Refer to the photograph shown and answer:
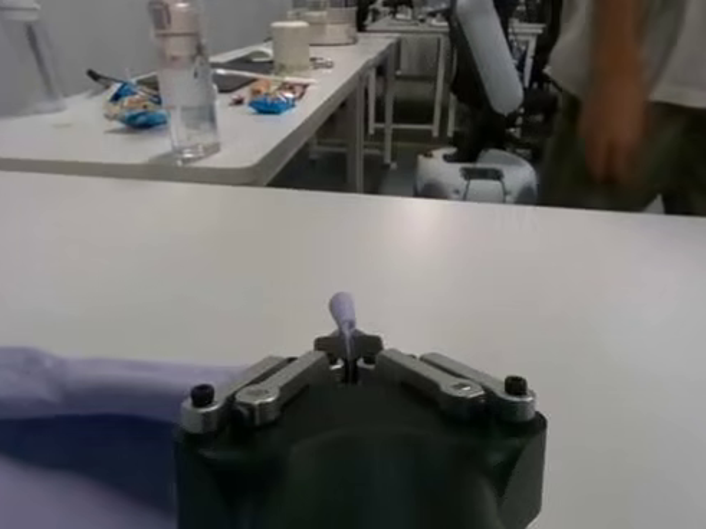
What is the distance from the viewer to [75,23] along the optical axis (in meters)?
1.96

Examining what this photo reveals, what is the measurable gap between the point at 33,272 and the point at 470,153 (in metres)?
2.10

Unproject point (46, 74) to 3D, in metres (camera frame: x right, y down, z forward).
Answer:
(-0.582, -0.362, 0.911)

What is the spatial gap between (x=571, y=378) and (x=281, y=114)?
0.76m

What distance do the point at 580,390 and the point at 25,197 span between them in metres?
0.60

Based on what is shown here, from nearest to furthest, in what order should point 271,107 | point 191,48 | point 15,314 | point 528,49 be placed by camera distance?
point 15,314 → point 191,48 → point 271,107 → point 528,49

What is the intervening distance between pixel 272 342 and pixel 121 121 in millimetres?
676

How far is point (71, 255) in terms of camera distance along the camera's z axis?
1.419 feet

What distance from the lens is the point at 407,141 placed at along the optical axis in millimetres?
3534

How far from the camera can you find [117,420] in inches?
10.63

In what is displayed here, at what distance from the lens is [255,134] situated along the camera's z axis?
2.558 ft

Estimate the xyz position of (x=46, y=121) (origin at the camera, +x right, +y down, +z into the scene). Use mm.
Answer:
(-559, -261, 874)

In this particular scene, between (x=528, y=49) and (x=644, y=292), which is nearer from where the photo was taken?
(x=644, y=292)

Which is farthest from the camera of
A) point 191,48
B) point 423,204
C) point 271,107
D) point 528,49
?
point 528,49

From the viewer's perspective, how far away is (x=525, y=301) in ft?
1.20

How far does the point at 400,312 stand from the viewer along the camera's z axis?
0.35 m

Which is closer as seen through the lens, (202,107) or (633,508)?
(633,508)

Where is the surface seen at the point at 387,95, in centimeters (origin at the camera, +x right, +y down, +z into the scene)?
(23.3, -113.4, 320.6)

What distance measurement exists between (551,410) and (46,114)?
3.373 ft

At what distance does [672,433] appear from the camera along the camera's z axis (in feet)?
0.84

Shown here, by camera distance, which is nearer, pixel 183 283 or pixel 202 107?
pixel 183 283

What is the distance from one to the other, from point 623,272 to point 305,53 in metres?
1.09

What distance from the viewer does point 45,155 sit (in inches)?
27.08
